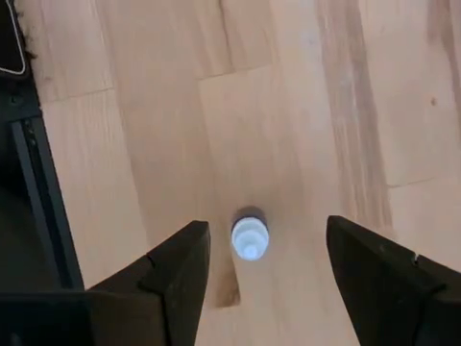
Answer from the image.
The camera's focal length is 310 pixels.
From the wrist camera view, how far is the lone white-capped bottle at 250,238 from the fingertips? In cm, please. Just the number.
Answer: 3.9
